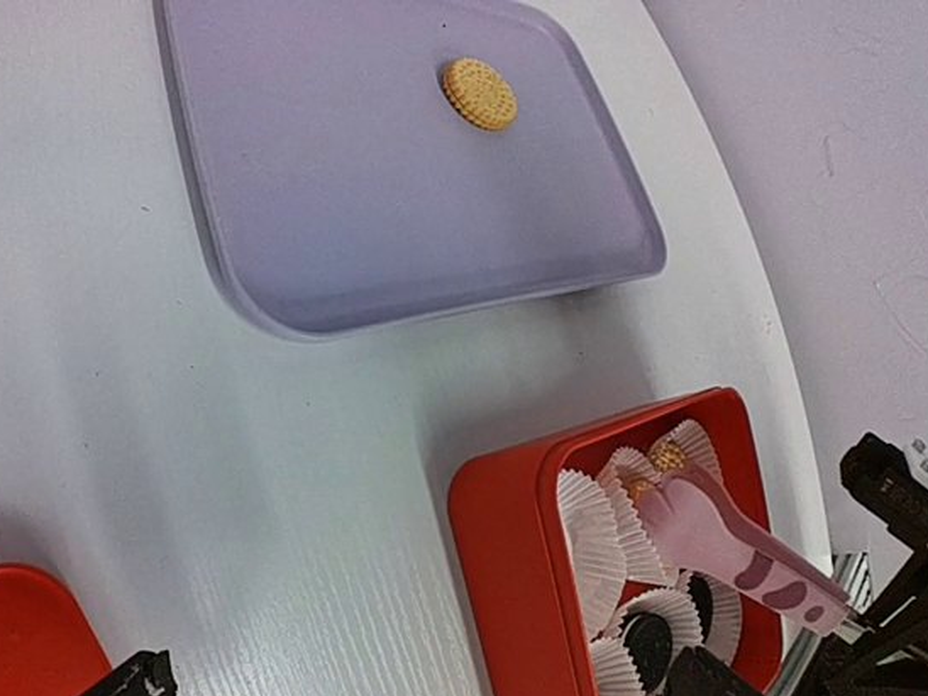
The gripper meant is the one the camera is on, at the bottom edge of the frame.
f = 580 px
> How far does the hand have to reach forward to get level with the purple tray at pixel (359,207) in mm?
192
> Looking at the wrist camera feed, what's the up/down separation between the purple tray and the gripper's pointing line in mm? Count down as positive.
-59
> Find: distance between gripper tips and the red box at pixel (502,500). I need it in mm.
125
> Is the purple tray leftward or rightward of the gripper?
left
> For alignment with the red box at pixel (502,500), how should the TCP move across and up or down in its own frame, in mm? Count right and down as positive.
(31, 39)
